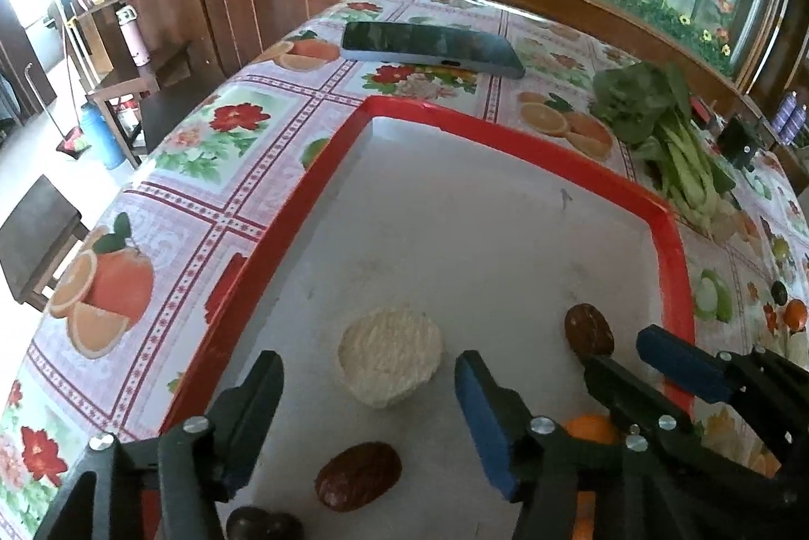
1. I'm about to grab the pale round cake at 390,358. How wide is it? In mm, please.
36 millimeters.
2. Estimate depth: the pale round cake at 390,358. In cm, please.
10.8 centimeters.
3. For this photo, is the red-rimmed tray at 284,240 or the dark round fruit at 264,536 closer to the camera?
The dark round fruit.
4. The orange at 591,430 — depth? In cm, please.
9.5 centimeters.
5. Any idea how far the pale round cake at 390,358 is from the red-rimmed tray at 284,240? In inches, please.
2.7 inches.
